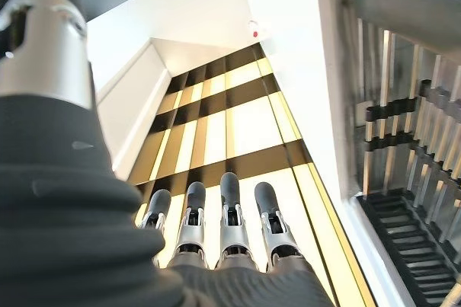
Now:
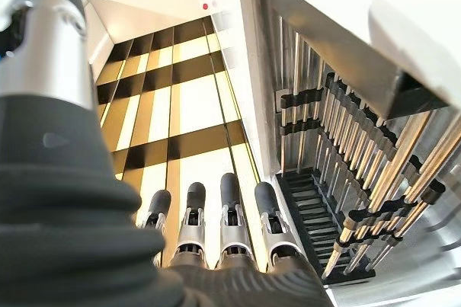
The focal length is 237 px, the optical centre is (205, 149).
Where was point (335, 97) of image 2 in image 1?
[435, 105]
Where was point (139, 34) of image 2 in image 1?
[194, 67]
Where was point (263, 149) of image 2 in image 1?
[340, 168]
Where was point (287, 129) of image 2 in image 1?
[372, 145]
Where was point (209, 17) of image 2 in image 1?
[258, 43]
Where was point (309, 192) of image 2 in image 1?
[401, 217]
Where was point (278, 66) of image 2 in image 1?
[360, 77]
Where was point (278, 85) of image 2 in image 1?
[357, 98]
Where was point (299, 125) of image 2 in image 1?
[387, 139]
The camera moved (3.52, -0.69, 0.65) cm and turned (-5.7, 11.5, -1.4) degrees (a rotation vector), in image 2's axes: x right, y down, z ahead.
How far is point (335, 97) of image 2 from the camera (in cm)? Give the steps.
In image 1: (435, 105)
Lens distortion: too large to triangulate
Estimated depth ≈ 31.0 cm
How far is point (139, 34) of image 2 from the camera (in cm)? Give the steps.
In image 1: (194, 67)
Lens distortion: small
Without the rotation = (194, 67) rotated by (5.7, -11.5, 1.4) degrees = (146, 36)
Disparity in x = 146 − 139 = 7 px, too small to triangulate
Estimated depth ≈ 189.8 cm
